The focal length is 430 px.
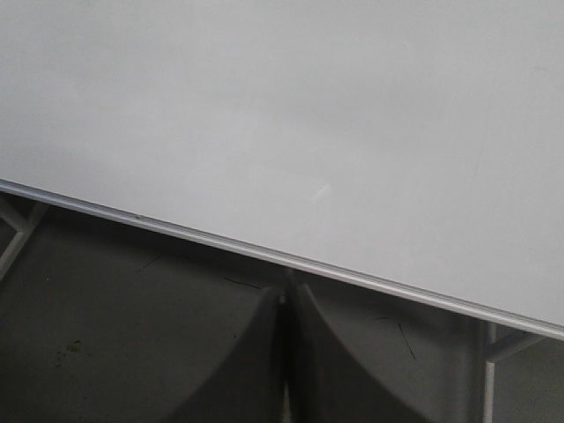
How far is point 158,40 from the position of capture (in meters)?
0.412

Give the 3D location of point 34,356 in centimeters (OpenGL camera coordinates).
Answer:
(-58.4, -36.0, -101.5)

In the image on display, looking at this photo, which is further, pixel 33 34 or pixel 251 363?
pixel 33 34

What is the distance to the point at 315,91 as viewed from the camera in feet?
1.296

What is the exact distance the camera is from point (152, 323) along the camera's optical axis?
3.492ft

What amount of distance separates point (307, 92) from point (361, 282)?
218 millimetres

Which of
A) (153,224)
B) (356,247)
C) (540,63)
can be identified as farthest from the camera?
(153,224)

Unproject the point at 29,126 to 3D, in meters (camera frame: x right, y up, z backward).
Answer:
(-0.298, 0.088, -0.507)

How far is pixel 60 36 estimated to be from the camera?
438 millimetres

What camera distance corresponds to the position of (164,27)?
0.404 m

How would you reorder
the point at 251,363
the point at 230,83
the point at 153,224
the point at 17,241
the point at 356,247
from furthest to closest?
the point at 17,241, the point at 153,224, the point at 356,247, the point at 230,83, the point at 251,363

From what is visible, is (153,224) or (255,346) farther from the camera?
(153,224)

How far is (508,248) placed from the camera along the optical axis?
1.376 ft

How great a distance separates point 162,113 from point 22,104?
0.178m

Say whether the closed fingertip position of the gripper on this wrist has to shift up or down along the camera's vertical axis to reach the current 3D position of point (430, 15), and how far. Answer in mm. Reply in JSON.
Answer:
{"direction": "up", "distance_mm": 180}

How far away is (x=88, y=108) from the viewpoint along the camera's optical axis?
472 mm

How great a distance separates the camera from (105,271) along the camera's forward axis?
44.55 inches

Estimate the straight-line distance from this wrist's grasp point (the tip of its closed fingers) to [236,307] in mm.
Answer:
1000

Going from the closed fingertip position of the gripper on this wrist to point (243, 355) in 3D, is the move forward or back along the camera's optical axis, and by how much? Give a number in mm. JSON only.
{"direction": "back", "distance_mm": 38}

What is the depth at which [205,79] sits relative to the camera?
41.7 cm

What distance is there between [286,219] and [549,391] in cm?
82.8

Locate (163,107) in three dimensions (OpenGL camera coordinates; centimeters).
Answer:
(-12.5, 9.8, -44.5)

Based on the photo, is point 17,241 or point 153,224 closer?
point 153,224

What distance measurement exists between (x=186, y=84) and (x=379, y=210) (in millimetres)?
229

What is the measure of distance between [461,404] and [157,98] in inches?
35.92

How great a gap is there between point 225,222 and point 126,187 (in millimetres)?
126

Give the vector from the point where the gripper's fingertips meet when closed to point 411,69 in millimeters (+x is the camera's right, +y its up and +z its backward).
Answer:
(106, 144, -249)
